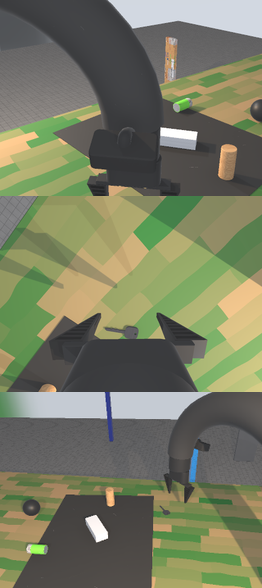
<question>Find the distance between the key at 127,332 and the camera. In meters, please.</question>
<answer>about 0.217 m</answer>
<question>Looking at this photo, what's the depth of the surface at 59,373 in meters?</question>
<answer>about 0.241 m</answer>
<question>The key at 127,332 to the surface at 206,248, how far in meters?</question>
<answer>about 0.174 m</answer>
<question>Pick the farther one: the surface at 253,298 or the surface at 178,227.</question>
<answer>the surface at 253,298</answer>
